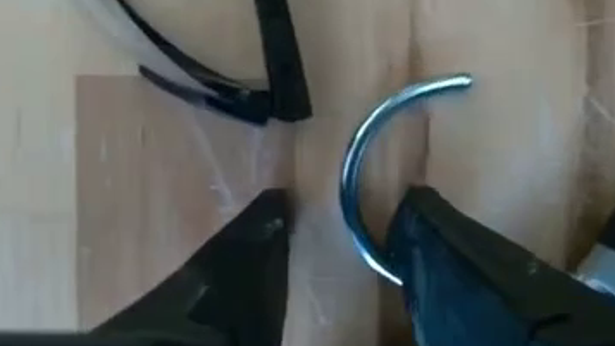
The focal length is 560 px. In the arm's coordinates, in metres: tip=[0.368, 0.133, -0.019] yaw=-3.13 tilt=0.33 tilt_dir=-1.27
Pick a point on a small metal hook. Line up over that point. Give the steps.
Small metal hook: pixel (352, 178)
Spot straight below the gripper: (339, 219)
Offset right in the picture ~ 0.002 m
Offset up in the picture ~ 0.010 m
Picture right, in the arm's axes = (cos(yaw), sin(yaw)) = (cos(-3.13), sin(-3.13)) = (-1.000, -0.012)
Picture up, in the arm's axes = (-sin(yaw), cos(yaw)) = (0.012, -1.000)
Move = offset right * picture right + offset up * picture up = 0.002 * (-1.000, -0.012) + 0.010 * (0.012, -1.000) = (-0.002, -0.010) m
Goal = tip + move = (0.368, 0.133) + (-0.002, -0.010) = (0.366, 0.123) m
Distance to move = sqrt((-0.002)**2 + (-0.010)**2) = 0.010 m
Lined up to begin with (within 0.02 m)? 0.010 < 0.02, so yes
